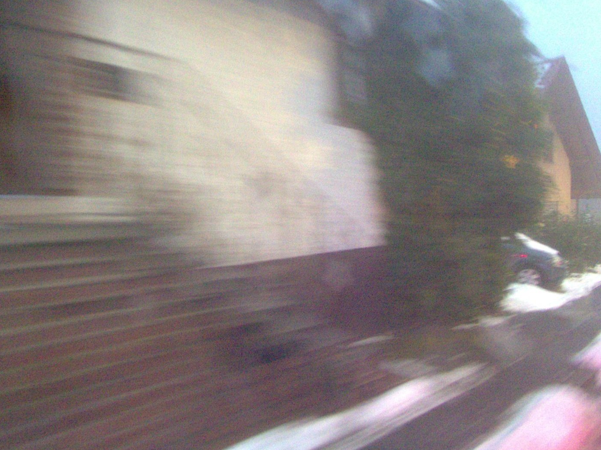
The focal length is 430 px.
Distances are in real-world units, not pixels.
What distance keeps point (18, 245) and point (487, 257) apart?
555 cm

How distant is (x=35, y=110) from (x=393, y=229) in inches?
156

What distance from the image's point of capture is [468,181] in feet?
18.6

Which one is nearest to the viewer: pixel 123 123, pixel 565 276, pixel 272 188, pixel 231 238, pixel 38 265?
pixel 38 265

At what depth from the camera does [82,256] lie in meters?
1.99

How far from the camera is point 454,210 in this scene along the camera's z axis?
5733mm

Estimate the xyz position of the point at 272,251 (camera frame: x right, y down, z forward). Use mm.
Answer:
(-282, 257, 4338)

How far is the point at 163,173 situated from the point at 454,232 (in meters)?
3.82

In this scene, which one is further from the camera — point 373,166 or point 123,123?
point 373,166

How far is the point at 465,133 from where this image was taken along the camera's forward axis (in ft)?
18.0

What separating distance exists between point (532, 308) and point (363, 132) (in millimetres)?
4473

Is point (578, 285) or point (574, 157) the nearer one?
point (578, 285)

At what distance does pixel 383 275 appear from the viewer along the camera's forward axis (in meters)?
5.43

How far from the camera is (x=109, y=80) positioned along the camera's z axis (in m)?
1.91

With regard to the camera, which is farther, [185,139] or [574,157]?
[574,157]

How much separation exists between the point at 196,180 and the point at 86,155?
94 cm

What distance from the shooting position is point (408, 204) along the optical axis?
5386mm

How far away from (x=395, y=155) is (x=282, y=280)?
214 cm

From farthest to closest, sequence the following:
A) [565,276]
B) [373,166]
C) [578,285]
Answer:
[565,276] → [578,285] → [373,166]

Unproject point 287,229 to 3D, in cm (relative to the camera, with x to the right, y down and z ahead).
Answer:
(-14, 5, 443)

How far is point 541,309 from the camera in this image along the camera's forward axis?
7.42m

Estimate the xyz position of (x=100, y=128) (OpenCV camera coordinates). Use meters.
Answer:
(-1.53, -0.71, 3.21)

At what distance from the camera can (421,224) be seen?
215 inches
